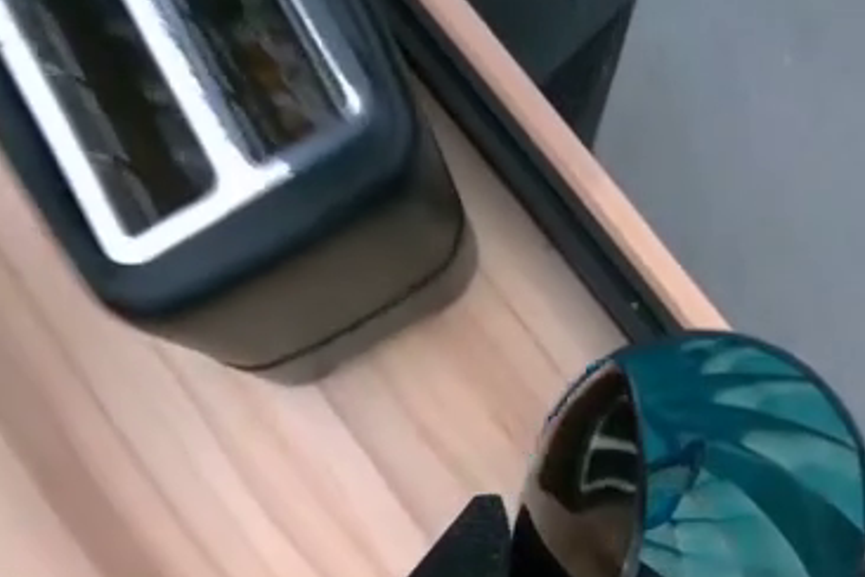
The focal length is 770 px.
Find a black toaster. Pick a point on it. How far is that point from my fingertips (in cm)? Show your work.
Where the fingertips would meet: pixel (520, 522), depth ≈ 10.9 cm
Black toaster: pixel (187, 83), depth ≈ 23.6 cm
Forward = object depth − fingertip depth = 23.6 − 10.9 = 12.7 cm
Right of the fingertips ≈ -9.1 cm
Down from the fingertips ≈ -11.4 cm
Straight-line distance = √(forward² + right² + down²) = √(12.7² + (-9.1)² + (-11.4)²) = 19.3 cm
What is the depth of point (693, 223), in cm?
114.9
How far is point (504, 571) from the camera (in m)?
0.080
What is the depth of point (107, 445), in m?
0.387
